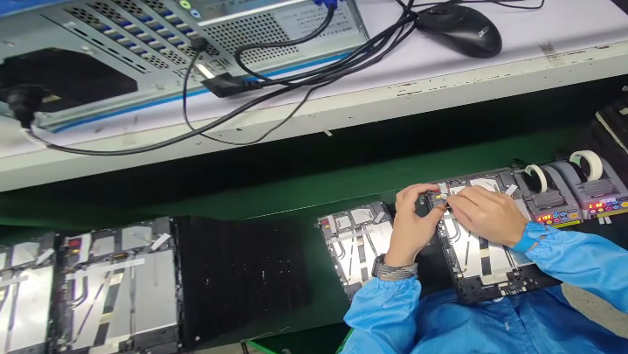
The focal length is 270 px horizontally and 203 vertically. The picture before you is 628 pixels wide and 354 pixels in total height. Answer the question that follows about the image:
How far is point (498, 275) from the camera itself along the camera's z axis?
320 millimetres

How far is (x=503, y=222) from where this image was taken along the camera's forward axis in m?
0.285

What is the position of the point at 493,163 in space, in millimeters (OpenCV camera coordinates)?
(451, -53, 622)

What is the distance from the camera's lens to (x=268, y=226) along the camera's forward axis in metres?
0.720

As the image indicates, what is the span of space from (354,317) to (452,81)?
416 millimetres

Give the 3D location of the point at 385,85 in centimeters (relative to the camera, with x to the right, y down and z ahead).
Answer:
(8.3, -14.8, 33.8)

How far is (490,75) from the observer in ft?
0.941

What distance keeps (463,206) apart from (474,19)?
0.300m

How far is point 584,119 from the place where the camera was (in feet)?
1.516

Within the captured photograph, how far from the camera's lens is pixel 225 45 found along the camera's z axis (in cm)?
39.3

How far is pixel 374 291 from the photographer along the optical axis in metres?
0.358

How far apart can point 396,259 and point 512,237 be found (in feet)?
0.541

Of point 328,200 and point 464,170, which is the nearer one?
point 464,170

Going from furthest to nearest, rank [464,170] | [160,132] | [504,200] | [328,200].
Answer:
[328,200], [464,170], [160,132], [504,200]

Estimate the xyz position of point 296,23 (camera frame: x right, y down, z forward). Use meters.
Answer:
(-0.014, -0.228, 0.359)

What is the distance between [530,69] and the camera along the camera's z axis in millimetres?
266

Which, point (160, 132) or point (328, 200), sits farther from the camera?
point (328, 200)

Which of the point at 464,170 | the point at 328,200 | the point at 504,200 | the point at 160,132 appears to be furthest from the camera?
the point at 328,200

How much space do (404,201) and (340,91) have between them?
0.213 metres

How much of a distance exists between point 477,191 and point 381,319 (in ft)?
0.833

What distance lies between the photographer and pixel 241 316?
0.554 m

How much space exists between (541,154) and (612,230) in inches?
12.25
